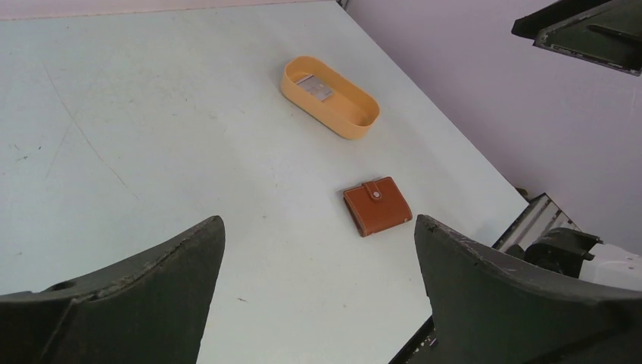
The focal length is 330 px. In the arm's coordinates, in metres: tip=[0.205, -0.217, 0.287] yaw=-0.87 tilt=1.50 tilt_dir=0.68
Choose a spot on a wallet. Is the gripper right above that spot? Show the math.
Wallet: pixel (375, 201)
Where the gripper would land: (234, 334)
Offset right in the image ≈ 0.188 m
Offset up in the image ≈ 0.204 m
Image right, in the arm's axes = (cos(yaw), sin(yaw)) = (cos(-0.87), sin(-0.87)) = (0.645, -0.764)
Image up, in the arm's axes = (-sin(yaw), cos(yaw)) = (0.764, 0.645)
Move = offset right × image right + offset up × image up = 0.188 × (0.645, -0.764) + 0.204 × (0.764, 0.645) = (0.277, -0.012) m
Goal = tip + move = (0.205, -0.217) + (0.277, -0.012) = (0.482, -0.229) m
Length of the move = √(0.277² + (-0.012)²) = 0.277 m
Lined up (within 0.02 m)? 0.277 ≥ 0.02, so no
